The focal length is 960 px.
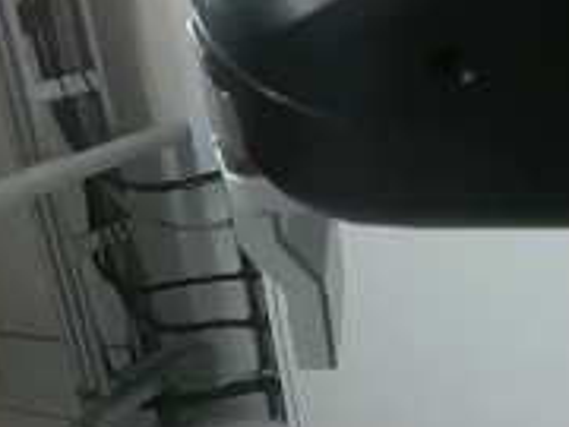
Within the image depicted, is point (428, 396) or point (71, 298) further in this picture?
point (71, 298)

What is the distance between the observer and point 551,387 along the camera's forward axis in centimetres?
154.2

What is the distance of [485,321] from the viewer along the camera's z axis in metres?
1.571

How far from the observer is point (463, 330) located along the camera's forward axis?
160.1cm

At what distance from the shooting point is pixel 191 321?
219.0 centimetres

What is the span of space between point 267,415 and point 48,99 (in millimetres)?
824

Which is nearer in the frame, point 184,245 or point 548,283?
point 548,283

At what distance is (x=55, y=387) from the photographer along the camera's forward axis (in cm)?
258.9

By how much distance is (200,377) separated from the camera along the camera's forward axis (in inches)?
87.94

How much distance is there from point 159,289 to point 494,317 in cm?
84.1

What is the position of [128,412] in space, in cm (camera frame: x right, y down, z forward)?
(-32.1, 41.4, 203.9)

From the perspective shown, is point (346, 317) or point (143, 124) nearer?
point (346, 317)

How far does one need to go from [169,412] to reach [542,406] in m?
0.947

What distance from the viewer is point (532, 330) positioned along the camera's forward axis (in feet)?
5.014

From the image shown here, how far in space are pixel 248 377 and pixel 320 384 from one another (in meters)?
0.388

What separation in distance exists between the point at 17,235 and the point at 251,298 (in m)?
0.696

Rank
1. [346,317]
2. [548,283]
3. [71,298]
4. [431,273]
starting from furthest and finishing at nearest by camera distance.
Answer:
1. [71,298]
2. [346,317]
3. [431,273]
4. [548,283]

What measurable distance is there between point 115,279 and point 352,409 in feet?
1.945

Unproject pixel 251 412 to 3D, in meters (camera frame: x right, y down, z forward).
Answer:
(-0.078, 0.460, 2.231)

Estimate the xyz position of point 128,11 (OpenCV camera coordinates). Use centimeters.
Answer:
(-30.9, -40.6, 207.2)

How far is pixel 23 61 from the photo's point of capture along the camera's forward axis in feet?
6.338

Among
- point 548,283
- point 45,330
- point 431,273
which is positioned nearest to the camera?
point 548,283

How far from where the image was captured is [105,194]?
202.3cm
